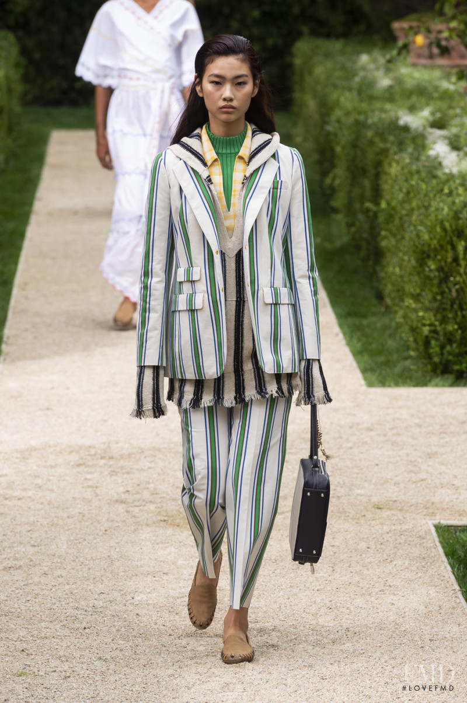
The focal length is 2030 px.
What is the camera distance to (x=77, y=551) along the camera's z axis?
25.5 feet

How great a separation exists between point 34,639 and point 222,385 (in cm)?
110

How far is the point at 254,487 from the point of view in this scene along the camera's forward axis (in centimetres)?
598

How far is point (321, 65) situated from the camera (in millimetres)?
28687

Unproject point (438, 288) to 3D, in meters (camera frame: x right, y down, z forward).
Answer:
(1.22, -0.37, 12.06)

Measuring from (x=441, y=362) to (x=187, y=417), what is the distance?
6.56 meters

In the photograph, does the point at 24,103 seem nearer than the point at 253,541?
No

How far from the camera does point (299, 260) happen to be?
599 centimetres

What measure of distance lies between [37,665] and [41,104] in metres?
41.2

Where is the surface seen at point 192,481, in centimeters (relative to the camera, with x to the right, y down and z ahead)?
(-12, 39, 607)

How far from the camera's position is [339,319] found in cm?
1531

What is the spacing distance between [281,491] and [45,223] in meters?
13.3

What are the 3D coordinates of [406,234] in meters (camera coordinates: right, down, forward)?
(1.09, -0.74, 12.75)

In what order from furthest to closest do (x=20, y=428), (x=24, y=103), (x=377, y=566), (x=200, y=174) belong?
(x=24, y=103), (x=20, y=428), (x=377, y=566), (x=200, y=174)

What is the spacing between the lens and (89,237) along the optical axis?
68.2 feet

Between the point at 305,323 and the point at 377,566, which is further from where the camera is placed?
the point at 377,566

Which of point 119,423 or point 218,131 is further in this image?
point 119,423

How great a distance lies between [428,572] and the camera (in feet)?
24.4

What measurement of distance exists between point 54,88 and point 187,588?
4000cm

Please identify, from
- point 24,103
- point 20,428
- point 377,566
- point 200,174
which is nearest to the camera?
point 200,174

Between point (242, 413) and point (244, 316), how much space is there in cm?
29

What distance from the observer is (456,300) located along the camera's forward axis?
473 inches

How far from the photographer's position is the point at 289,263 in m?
6.04
